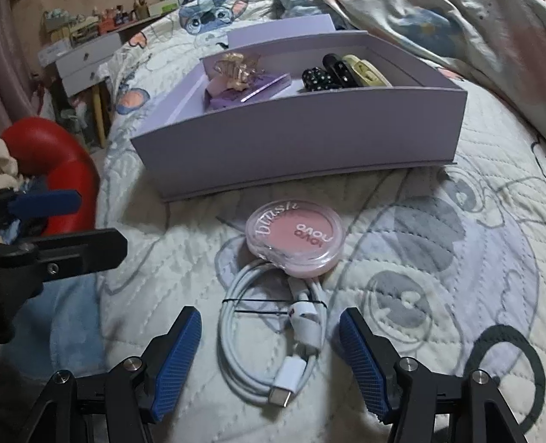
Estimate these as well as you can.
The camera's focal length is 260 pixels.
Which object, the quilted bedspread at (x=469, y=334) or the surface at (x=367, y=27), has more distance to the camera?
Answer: the surface at (x=367, y=27)
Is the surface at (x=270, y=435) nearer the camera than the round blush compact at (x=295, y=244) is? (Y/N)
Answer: Y
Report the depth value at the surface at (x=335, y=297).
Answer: 12.5cm
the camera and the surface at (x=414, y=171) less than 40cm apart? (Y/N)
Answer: Y
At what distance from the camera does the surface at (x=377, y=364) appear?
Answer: 7.2cm
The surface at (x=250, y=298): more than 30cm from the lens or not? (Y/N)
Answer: N
